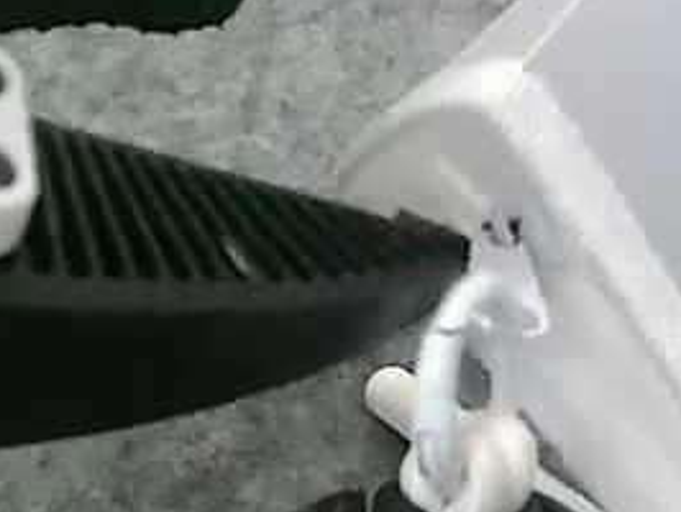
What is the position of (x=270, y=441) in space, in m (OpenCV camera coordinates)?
(-0.014, 0.037, 0.234)

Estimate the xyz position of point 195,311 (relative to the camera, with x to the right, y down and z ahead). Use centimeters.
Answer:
(-1.3, 0.5, 10.4)

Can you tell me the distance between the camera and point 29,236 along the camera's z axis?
0.326 ft

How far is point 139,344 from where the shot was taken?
0.102 m

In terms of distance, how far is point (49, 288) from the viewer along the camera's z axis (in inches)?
3.78

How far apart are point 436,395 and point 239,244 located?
0.095 feet

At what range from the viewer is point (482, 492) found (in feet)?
0.400

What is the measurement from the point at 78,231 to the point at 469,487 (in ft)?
0.161

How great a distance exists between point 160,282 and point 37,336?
0.039ft

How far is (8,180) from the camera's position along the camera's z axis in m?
0.097

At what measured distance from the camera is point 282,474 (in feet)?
0.759

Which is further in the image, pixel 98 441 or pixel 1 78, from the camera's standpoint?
pixel 98 441

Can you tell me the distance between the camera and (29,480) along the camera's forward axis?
9.06 inches

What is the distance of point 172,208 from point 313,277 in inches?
0.63

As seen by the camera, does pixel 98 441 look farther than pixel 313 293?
Yes

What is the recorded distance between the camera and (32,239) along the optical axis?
9.9cm

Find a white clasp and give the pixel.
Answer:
[474, 377]
